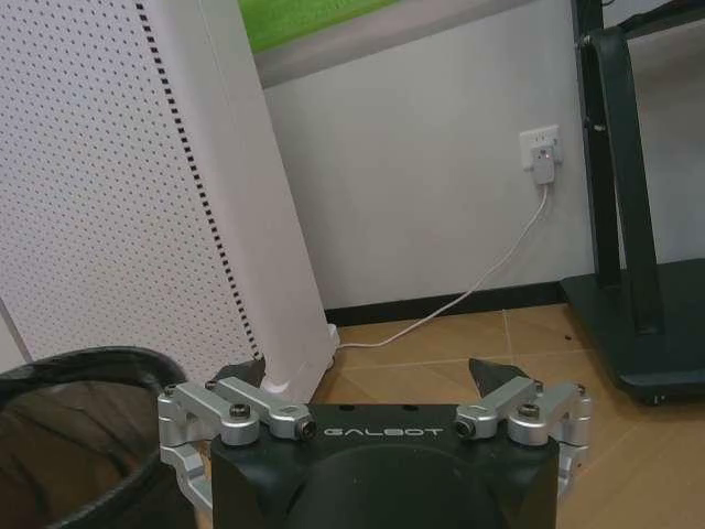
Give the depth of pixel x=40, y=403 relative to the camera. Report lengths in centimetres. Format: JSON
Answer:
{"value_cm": 43.2}
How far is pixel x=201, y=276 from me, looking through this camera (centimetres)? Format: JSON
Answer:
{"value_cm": 70.0}
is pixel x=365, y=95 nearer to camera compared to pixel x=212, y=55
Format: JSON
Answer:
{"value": false}
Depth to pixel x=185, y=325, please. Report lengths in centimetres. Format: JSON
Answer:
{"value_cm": 74.3}
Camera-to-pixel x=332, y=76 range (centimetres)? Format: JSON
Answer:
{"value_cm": 104.4}
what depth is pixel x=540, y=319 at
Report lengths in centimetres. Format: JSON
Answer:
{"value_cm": 103.0}
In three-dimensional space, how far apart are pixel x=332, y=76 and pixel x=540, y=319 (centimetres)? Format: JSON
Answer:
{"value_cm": 77.2}
